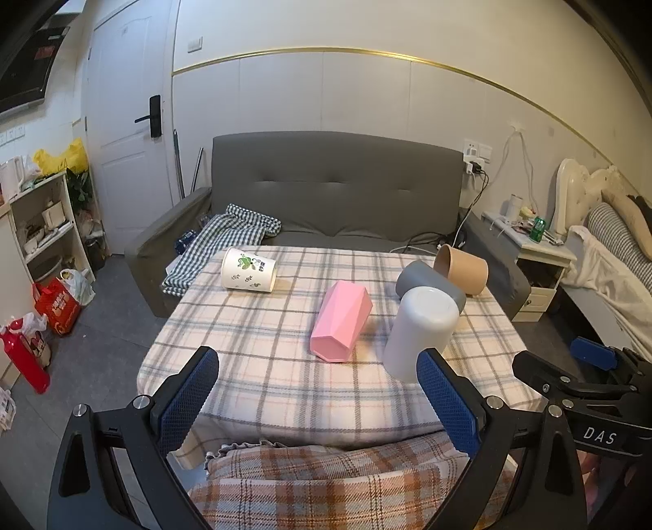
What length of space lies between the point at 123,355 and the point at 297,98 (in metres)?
1.389

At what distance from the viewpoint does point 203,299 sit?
0.392 meters

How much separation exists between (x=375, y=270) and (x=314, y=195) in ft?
2.172

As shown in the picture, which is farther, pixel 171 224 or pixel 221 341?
pixel 171 224

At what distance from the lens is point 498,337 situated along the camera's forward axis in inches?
13.05

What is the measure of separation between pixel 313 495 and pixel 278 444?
0.112 metres

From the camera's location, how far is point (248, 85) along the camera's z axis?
34.99 inches

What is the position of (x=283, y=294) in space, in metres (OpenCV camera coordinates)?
(-0.056, 0.025, 0.416)

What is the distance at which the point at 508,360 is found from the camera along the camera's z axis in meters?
0.289

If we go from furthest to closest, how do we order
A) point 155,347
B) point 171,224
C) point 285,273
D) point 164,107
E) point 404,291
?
point 164,107
point 171,224
point 285,273
point 404,291
point 155,347

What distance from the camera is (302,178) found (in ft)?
3.342

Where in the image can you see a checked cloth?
[228,241]

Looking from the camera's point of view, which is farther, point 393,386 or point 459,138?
point 459,138

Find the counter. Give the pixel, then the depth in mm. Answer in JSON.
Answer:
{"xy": [261, 383], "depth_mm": 271}

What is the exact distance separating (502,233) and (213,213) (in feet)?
4.599

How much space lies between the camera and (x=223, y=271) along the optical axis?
0.378m

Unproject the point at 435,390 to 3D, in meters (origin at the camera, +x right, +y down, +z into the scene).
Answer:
(0.049, 0.046, 0.088)

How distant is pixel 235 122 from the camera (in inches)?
39.39

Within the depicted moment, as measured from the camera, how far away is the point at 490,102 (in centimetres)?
77.3
